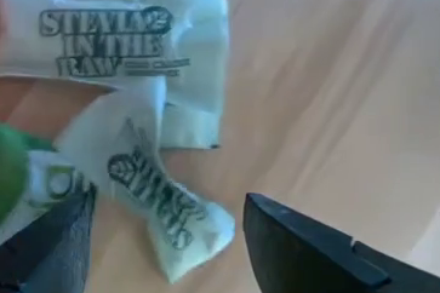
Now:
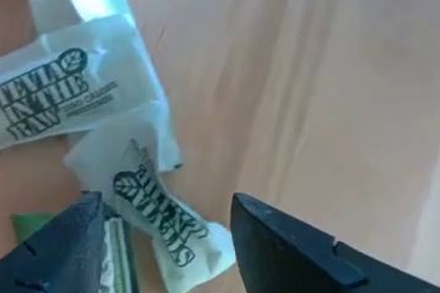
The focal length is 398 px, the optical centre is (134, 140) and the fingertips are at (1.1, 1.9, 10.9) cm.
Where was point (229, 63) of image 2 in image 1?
[291, 61]
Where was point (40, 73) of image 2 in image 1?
[120, 17]
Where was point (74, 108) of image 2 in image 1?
[137, 68]
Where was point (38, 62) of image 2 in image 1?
[120, 4]
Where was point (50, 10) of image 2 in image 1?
out of view
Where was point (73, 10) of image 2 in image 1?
out of view
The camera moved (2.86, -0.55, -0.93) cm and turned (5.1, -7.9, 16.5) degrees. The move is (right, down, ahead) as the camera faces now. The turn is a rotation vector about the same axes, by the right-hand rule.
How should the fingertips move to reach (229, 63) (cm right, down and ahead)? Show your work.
In image 1: (291, 61)
Lens distortion: small
Corrected for the turn = (291, 61) rotated by (-5.1, 7.9, -16.5) degrees = (328, 42)
Parallax in x = 328 - 229 = 99 px
Pixels from centre = 328 - 134 = 194 px
Depth = (focal length * move right - pixels from centre * move ahead) / parallax = (398 * 2.86 - 194 * (-0.93)) / 99 = (1138.28 - (-180.42)) / 99 = 1318.7 / 99 = 13.3 cm
Right of the camera = (x - centre x) * depth / focal length = (229 - 134) * 13.3 / 398 = 3.2 cm
Down from the camera = (y - centre y) * depth / focal length = (63 - 140) * 13.3 / 398 = -2.6 cm
From the fingertips = (right, down, depth) - fingertips = (3.2, -2.6, 13.3) - (1.1, 1.9, 10.9) = (2.1, -4.5, 2.4) cm
Between the fingers? no
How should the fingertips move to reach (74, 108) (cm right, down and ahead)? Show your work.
In image 1: (137, 68)
Lens distortion: small
Corrected for the turn = (137, 68) rotated by (-5.1, 7.9, -16.5) degrees = (176, 98)
Parallax in x = 176 - 74 = 102 px
Pixels from centre = 176 - 134 = 42 px
Depth = (focal length * move right - pixels from centre * move ahead) / parallax = (398 * 2.86 - 42 * (-0.93)) / 102 = (1138.28 - (-39.06)) / 102 = 1177.34 / 102 = 11.5 cm
Right of the camera = (x - centre x) * depth / focal length = (74 - 134) * 11.5 / 398 = -1.7 cm
Down from the camera = (y - centre y) * depth / focal length = (108 - 140) * 11.5 / 398 = -0.9 cm
From the fingertips = (right, down, depth) - fingertips = (-1.7, -0.9, 11.5) - (1.1, 1.9, 10.9) = (-2.8, -2.8, 0.6) cm
Between the fingers? no
